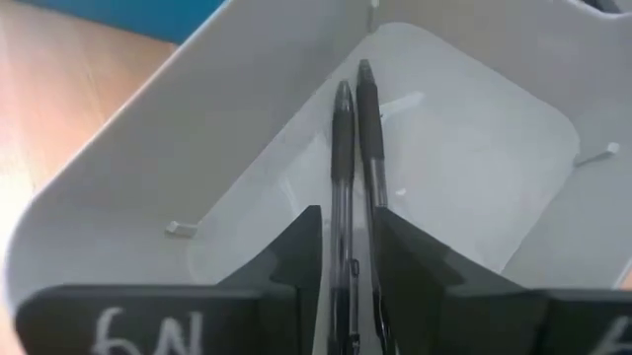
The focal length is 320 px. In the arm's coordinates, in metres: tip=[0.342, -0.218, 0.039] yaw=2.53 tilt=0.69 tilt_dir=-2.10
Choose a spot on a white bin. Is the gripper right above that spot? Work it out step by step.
White bin: pixel (506, 70)
Where the gripper would land: (344, 242)
Error right in the image ~ 0.084 m
Error up in the image ~ 0.086 m
Image right, in the arm's axes = (cos(yaw), sin(yaw)) = (cos(2.53), sin(2.53)) = (-0.819, 0.574)
Image up, in the arm's axes = (-sin(yaw), cos(yaw)) = (-0.574, -0.819)
Move = error right * image right + error up * image up = 0.084 * (-0.819, 0.574) + 0.086 * (-0.574, -0.819) = (-0.118, -0.022) m
Target = tip + move = (0.342, -0.218) + (-0.118, -0.022) = (0.224, -0.240) m
Distance to move = sqrt((-0.118)**2 + (-0.022)**2) = 0.120 m
Lined up (within 0.02 m)? 0.120 >= 0.02, so no
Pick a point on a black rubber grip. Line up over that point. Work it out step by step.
Black rubber grip: pixel (369, 123)
Where the gripper would land: (344, 242)
Error right in the image ~ 0.013 m
Error up in the image ~ 0.056 m
Image right, in the arm's axes = (cos(yaw), sin(yaw)) = (cos(2.53), sin(2.53)) = (-0.819, 0.574)
Image up, in the arm's axes = (-sin(yaw), cos(yaw)) = (-0.574, -0.819)
Move = error right * image right + error up * image up = 0.013 * (-0.819, 0.574) + 0.056 * (-0.574, -0.819) = (-0.043, -0.038) m
Target = tip + move = (0.342, -0.218) + (-0.043, -0.038) = (0.299, -0.256) m
Distance to move = sqrt((-0.043)**2 + (-0.038)**2) = 0.057 m
Lined up already (within 0.02 m)? 0.057 >= 0.02, so no
